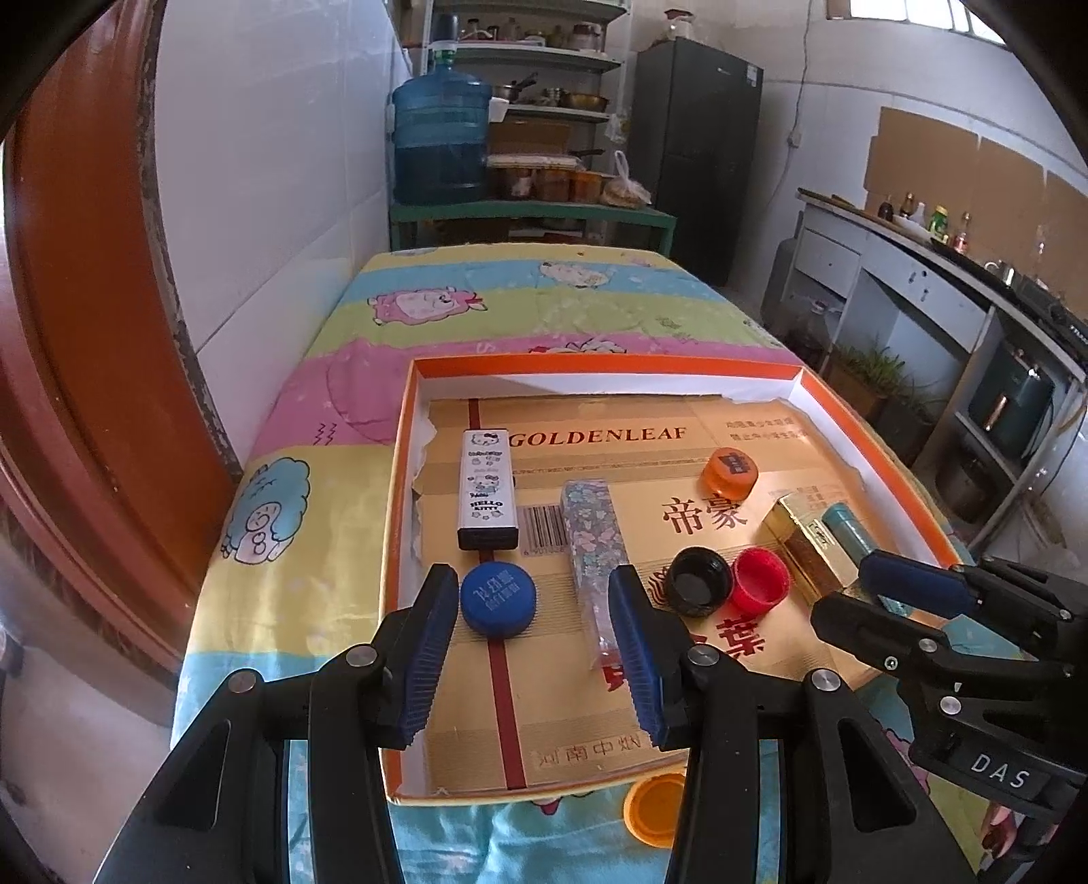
A sideways reach starts at the white Hello Kitty lighter at <487, 487> and ends at the black cap at <699, 582>. Which image direction is that, right or left? -> right
Numbering the items starting from the image's left edge, which gets number 1, the black cap at <699, 582> or the blue cap at <498, 600>? -> the blue cap
With two side-by-side cameras at this spot, which would have the smaller pixel offset between views: the orange lid or the floral lighter at <592, 531>? -> the floral lighter
Would the camera flash's light be weaker by the time it reached the red cap at <760, 582> than at the orange lid? -> yes
In a coordinate system for this image where y increases upward, would the blue cap at <498, 600> get a higher y value than the orange lid? -> yes
